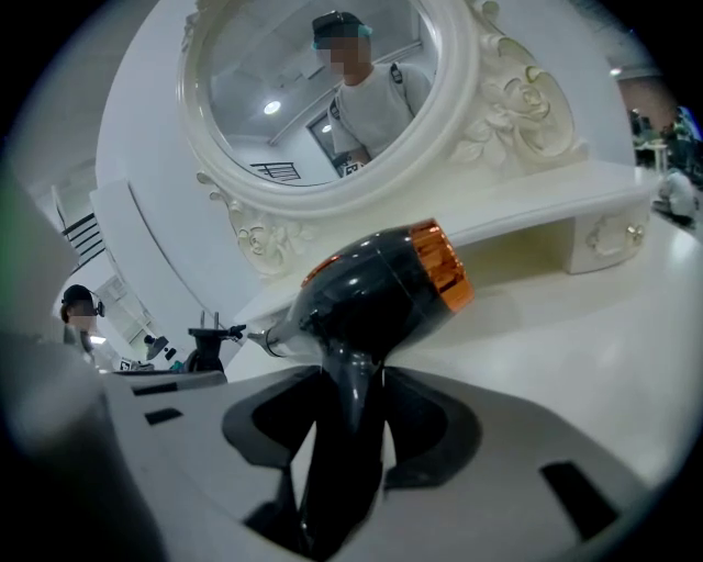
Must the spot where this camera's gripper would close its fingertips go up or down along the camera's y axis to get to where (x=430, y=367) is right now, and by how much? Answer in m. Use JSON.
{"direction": "down", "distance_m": 0.032}

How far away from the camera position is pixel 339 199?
0.748 feet

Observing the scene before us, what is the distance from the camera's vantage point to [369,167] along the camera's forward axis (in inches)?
7.60

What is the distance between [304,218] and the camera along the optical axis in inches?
10.65

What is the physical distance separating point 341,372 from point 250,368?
0.336 m

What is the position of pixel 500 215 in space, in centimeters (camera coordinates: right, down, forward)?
(12.0, -5.5, 10.2)

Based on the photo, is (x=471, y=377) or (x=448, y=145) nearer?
(x=471, y=377)

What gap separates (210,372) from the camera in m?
0.096

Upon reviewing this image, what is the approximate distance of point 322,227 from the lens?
27.8 cm

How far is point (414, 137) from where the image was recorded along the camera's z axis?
6.12 inches

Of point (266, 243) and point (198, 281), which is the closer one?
point (266, 243)

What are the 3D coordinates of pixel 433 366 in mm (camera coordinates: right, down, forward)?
(81, 83, 147)

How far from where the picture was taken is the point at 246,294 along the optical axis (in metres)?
0.518

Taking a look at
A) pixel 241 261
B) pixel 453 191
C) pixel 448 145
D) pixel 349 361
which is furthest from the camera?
pixel 241 261

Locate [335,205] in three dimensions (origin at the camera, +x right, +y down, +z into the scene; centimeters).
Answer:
(-2.6, -11.8, 23.6)

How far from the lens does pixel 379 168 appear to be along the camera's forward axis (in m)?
0.189

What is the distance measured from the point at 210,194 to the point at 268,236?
0.599 feet

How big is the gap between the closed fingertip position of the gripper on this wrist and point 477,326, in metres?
0.146

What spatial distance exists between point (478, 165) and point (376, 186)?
14.1 centimetres

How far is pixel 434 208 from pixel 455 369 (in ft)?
0.657

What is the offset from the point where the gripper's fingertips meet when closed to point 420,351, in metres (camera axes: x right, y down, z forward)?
(0.081, 0.023, 0.061)

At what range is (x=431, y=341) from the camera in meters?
0.169

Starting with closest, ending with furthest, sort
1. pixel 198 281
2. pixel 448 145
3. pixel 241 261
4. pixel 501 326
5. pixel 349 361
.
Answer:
pixel 349 361
pixel 501 326
pixel 448 145
pixel 241 261
pixel 198 281

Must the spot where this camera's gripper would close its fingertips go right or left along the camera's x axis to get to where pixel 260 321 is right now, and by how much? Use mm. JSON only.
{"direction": "left", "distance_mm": 159}

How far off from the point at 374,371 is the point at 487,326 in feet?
0.440

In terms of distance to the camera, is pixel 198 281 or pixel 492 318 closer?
pixel 492 318

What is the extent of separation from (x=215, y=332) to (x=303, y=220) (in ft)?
0.739
